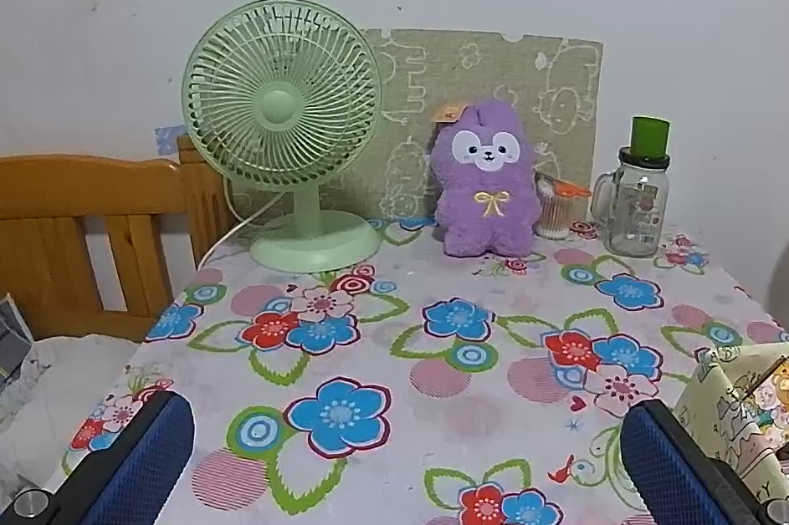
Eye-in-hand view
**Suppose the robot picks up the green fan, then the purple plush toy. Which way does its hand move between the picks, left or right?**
right

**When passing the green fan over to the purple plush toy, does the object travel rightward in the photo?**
yes

